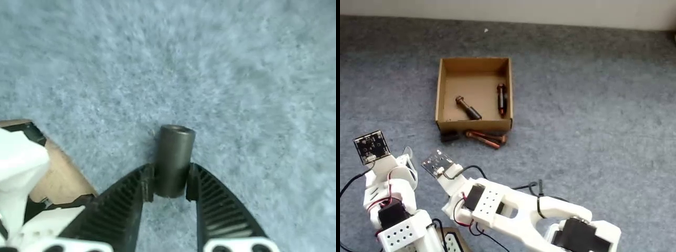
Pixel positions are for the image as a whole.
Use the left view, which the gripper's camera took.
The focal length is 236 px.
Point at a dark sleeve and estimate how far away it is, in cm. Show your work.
Pixel: (173, 154)
Endpoints: (154, 158), (189, 164)
Span in the image = √((189 − 154)² + (164 − 158)²) = 36 px
Actual span ≈ 1.8 cm
Depth = focal length × actual span ÷ span in the image = 236 × 1.8 ÷ 36 = 11.8 cm
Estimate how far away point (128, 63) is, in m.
0.13
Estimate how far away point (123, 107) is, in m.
0.13
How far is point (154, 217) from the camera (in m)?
0.14
